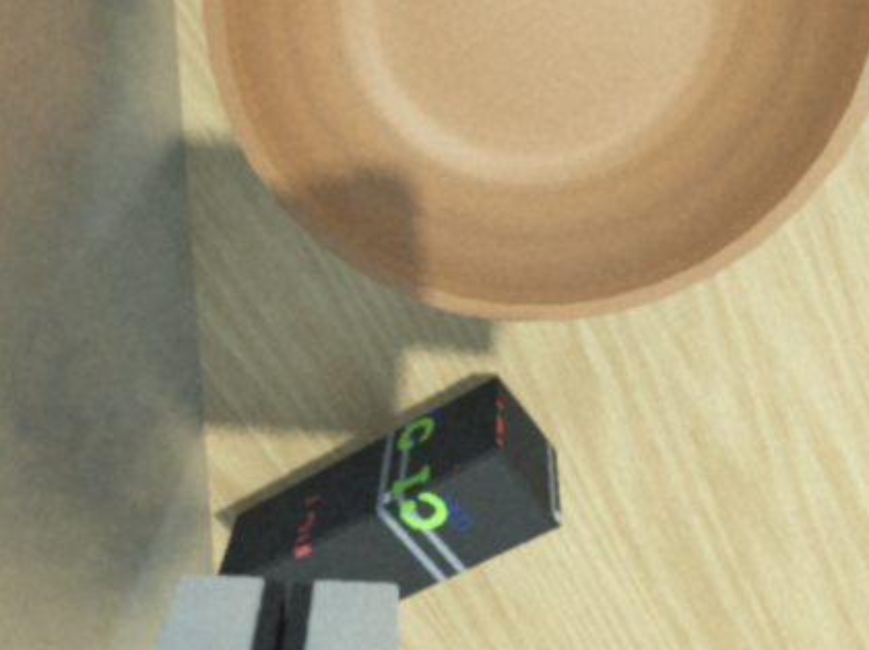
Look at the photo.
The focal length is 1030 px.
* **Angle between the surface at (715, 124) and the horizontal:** 33 deg
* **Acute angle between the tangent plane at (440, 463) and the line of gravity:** 1 deg
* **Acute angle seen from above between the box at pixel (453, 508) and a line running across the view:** 35 deg
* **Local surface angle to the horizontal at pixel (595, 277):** 57 deg
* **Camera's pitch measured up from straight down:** 31 deg
